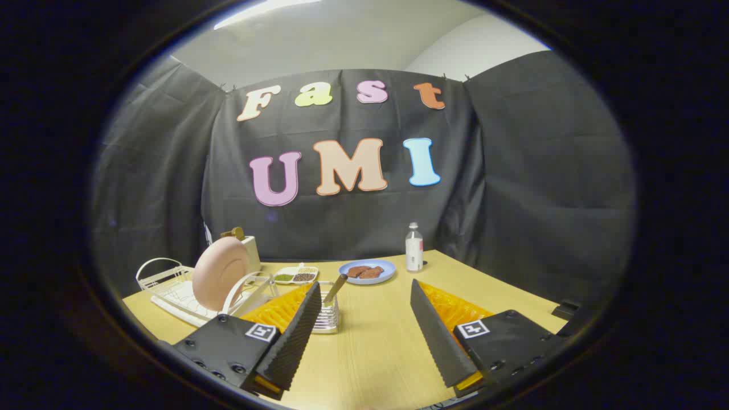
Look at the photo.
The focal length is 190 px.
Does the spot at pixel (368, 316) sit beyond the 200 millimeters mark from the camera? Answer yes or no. yes
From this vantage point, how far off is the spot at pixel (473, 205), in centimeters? 89.4 centimeters
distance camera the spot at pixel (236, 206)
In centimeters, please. 86.9 centimeters
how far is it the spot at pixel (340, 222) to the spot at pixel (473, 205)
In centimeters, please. 71.4 centimeters
